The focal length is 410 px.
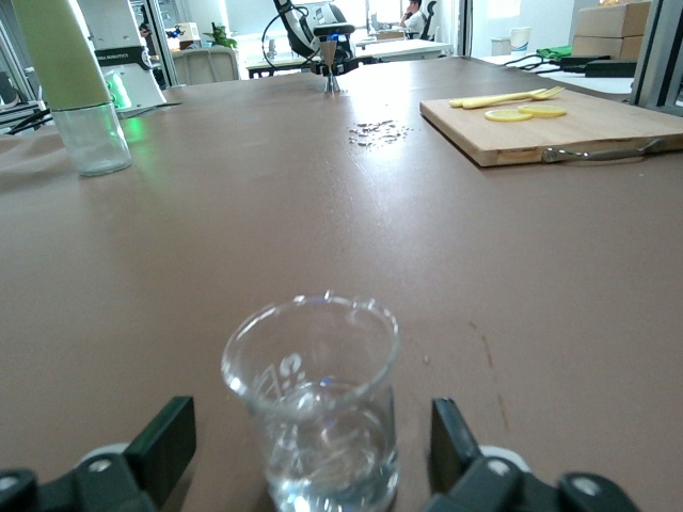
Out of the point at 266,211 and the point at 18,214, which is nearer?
the point at 266,211

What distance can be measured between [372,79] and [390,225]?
100.9 centimetres

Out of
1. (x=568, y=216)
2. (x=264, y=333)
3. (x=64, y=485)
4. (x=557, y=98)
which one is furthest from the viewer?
(x=557, y=98)

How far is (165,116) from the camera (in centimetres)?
93.8

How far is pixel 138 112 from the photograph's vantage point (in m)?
1.027

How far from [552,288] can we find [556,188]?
16.0cm

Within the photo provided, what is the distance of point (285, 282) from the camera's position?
258mm

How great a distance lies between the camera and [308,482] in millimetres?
136

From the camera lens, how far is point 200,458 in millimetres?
154

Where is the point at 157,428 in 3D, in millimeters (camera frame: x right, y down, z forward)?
(-56, 51, 124)

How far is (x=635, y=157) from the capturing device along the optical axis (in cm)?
40.0

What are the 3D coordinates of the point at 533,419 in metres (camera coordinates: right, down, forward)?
(0.071, 0.061, 0.155)

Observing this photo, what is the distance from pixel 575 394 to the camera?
0.534 ft

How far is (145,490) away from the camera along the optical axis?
4.51 inches

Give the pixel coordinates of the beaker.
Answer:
[314,416]

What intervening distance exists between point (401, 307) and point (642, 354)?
0.361ft

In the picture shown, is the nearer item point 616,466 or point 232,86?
point 616,466

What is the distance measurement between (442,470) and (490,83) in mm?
956
